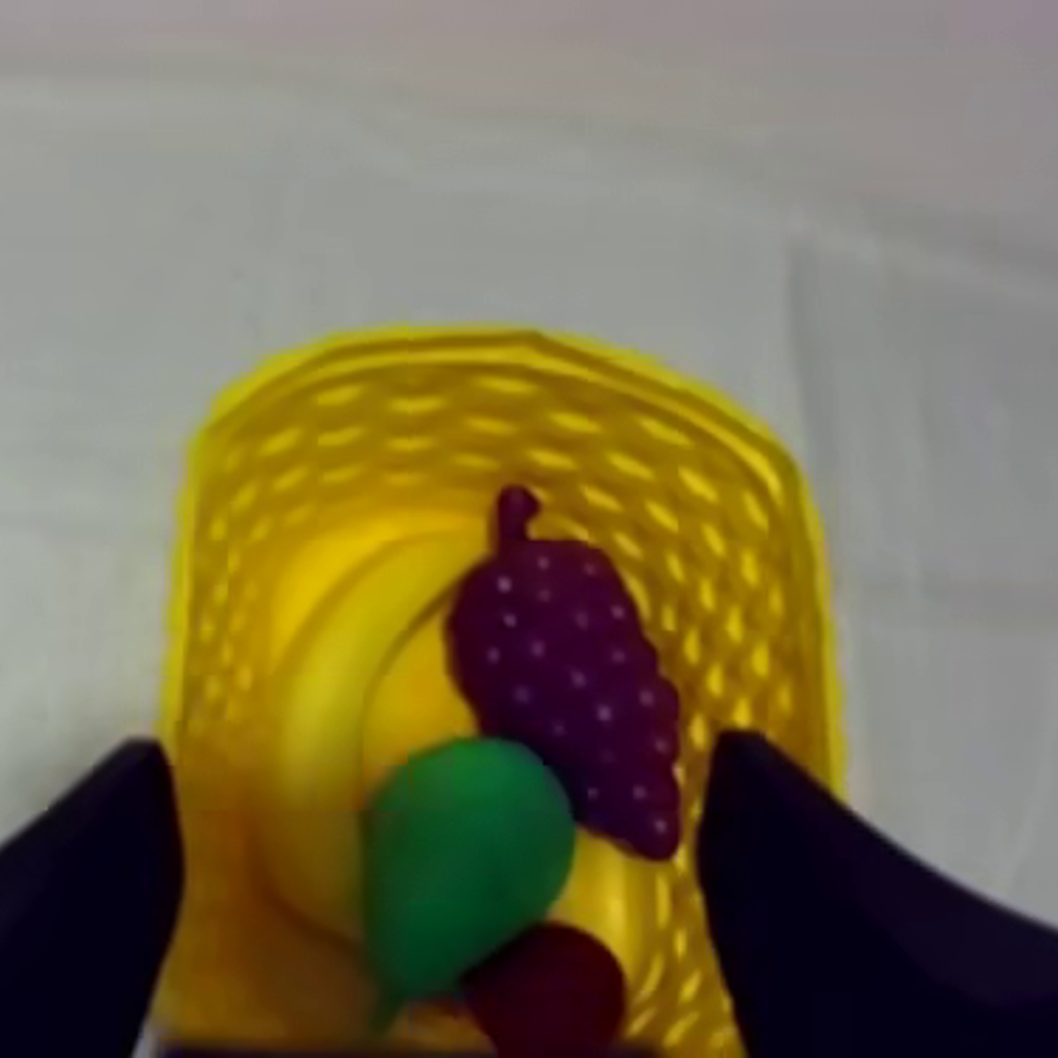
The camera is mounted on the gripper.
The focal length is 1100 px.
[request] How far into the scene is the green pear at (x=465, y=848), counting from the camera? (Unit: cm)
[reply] Around 29.6 centimetres.
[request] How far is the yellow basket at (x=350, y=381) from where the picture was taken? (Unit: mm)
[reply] About 301 millimetres from the camera.
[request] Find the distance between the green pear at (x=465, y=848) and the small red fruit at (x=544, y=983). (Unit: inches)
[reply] Close to 1.9 inches.
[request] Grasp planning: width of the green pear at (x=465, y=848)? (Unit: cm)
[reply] That'd be about 5.8 centimetres.
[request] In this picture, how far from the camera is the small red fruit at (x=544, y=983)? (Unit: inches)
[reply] Approximately 11.7 inches.
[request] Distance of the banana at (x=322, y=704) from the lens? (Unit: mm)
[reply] About 348 millimetres from the camera.
